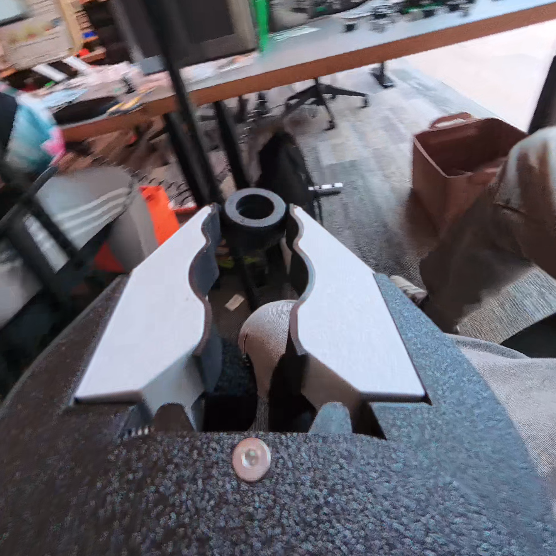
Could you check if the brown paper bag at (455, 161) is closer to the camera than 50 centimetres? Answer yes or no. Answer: no
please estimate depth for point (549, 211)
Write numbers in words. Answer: thirty-eight centimetres
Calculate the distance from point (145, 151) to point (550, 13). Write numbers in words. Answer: two hundred fifty-one centimetres
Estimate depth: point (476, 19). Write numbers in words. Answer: fifty-four centimetres
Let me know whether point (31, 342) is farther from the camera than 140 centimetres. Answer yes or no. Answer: no
